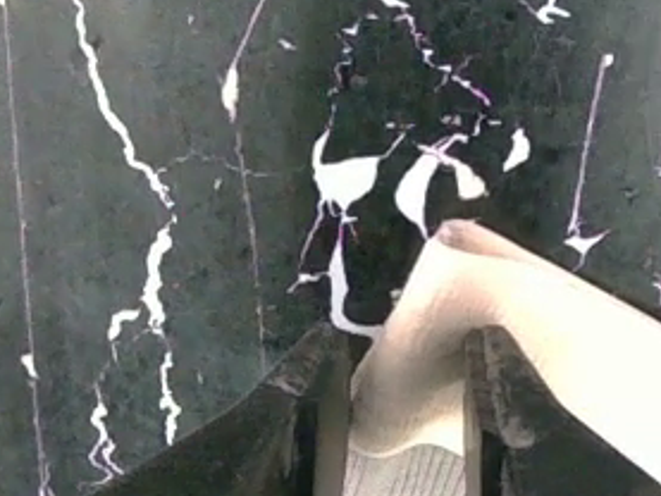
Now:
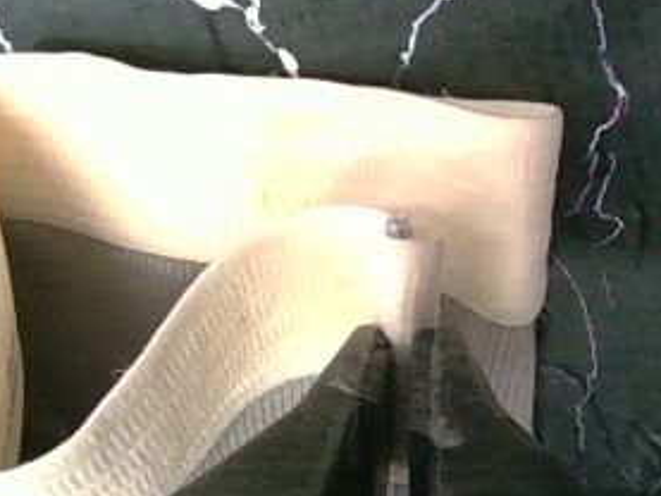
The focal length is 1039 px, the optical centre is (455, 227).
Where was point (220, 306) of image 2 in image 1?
out of view
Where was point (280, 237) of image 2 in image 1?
out of view
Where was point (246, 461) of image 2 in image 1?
on the gripper
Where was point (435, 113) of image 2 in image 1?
out of view
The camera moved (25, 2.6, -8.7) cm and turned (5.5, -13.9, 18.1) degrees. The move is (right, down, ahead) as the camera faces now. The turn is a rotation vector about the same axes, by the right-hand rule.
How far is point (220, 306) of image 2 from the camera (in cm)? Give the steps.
In image 1: out of view, so can't triangulate
Depth by eye ≈ 16.2 cm
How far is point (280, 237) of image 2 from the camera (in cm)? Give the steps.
In image 1: out of view, so can't triangulate
Depth by eye ≈ 15.9 cm
